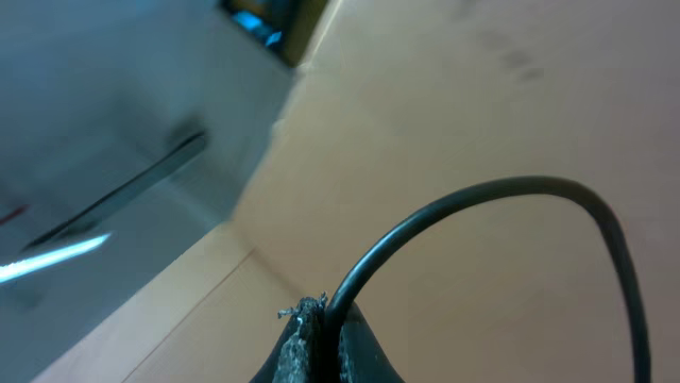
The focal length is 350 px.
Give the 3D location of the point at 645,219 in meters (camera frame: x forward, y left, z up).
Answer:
(0.393, -0.356, -0.034)

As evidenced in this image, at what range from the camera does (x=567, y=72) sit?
34.8 cm

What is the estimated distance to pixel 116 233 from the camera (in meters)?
3.093

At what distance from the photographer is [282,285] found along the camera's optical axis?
1.127m

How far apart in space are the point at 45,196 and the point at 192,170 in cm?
126.2

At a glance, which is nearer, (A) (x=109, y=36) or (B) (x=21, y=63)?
(B) (x=21, y=63)

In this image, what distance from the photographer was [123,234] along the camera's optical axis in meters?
3.110

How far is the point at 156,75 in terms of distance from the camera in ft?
10.015

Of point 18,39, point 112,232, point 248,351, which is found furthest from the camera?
point 112,232

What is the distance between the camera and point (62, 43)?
95.69 inches

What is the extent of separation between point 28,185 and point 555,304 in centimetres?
373.7

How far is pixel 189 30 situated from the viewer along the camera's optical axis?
9.512 feet

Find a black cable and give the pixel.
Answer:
(479, 194)

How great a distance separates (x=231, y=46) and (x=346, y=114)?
8.771 ft

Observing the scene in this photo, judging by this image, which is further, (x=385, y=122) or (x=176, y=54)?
(x=176, y=54)

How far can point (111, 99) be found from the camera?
3.001m

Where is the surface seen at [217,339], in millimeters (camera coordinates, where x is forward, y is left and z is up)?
(978, 342, -428)

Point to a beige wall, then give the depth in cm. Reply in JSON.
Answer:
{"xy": [510, 96], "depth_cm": 39.1}

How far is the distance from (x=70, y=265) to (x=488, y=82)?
11.518 ft
